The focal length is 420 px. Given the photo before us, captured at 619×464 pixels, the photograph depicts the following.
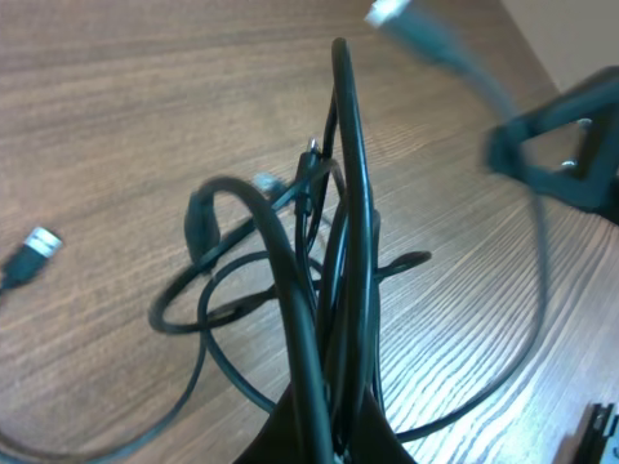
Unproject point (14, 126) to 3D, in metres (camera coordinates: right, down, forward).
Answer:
(-0.173, -0.062, 0.254)

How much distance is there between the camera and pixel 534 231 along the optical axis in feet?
1.635

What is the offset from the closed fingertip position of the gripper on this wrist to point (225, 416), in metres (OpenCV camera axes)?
(-0.055, 0.078, 0.159)

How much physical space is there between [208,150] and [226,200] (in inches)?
1.59

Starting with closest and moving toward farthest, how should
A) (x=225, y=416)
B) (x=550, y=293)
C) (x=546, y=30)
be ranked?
(x=225, y=416)
(x=550, y=293)
(x=546, y=30)

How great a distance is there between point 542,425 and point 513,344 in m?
0.079

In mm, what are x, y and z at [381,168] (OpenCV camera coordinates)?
(69, -61, 398)

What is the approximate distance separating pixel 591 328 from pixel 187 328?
1.587 ft

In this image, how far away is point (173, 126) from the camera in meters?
0.305

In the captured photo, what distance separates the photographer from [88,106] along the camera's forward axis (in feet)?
0.917

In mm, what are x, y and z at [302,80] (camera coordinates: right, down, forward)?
(-6, -140, 387)

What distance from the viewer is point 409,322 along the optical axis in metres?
0.350

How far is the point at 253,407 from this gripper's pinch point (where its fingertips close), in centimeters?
19.0

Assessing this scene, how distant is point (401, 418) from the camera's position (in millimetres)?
315

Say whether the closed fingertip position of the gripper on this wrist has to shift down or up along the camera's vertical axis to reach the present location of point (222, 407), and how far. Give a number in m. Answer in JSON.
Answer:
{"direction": "down", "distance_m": 0.073}

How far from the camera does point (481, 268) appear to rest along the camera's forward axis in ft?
1.388

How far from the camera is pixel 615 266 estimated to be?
22.67 inches

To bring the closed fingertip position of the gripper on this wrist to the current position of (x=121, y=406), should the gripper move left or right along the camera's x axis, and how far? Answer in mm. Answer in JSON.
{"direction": "left", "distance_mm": 106}

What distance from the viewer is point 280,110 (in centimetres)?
36.1

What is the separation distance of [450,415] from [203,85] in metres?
0.333

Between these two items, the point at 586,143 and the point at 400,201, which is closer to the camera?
the point at 586,143

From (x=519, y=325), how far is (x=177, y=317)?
0.342 metres

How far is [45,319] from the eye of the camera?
228 mm

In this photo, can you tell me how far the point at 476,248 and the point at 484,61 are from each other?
0.312 meters

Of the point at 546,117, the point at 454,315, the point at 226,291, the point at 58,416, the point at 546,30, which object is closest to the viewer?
the point at 546,117

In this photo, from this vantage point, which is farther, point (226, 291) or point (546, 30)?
point (546, 30)

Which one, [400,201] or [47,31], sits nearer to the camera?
[47,31]
